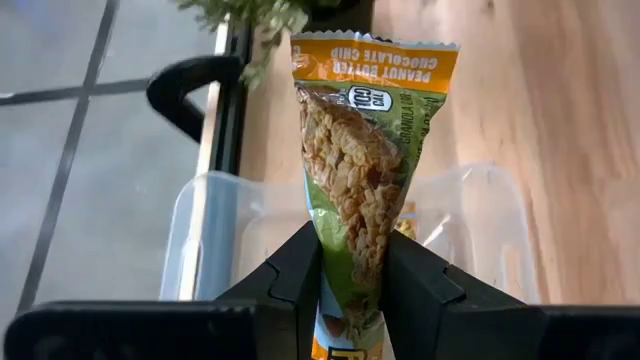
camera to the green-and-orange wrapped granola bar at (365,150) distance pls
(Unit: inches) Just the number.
3.1

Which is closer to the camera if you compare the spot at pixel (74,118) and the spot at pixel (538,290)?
spot at pixel (538,290)

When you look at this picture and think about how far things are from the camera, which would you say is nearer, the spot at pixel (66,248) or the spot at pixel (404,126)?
spot at pixel (404,126)

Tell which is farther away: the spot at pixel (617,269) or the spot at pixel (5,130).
spot at pixel (5,130)

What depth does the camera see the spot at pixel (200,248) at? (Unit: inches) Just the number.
9.8

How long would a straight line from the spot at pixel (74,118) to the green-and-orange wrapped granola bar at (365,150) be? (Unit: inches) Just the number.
75.0

